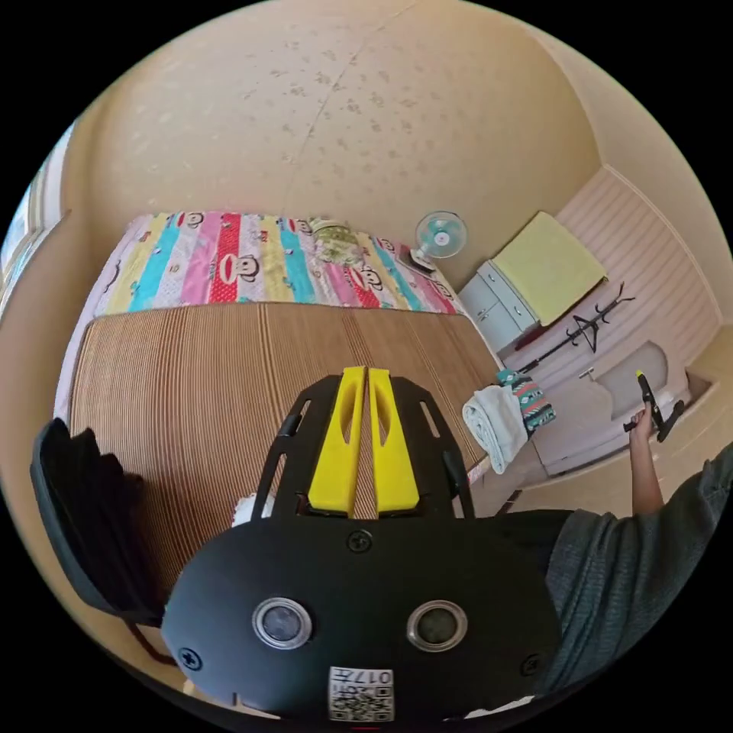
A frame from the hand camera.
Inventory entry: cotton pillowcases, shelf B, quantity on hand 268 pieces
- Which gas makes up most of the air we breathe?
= Nitrogen
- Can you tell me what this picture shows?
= A fisheye view of a bedroom shows a black gripper with yellow fingers in front of a bed with a brown striped mat and a colorful cartoon cover, with a fan, a white cabinet and a coat rack beyond it.
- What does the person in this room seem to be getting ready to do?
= Tidying or making the bed
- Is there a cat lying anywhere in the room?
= No, there isn't
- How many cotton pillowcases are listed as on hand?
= There are 268 pieces on hand.
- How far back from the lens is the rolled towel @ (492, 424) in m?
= 0.756
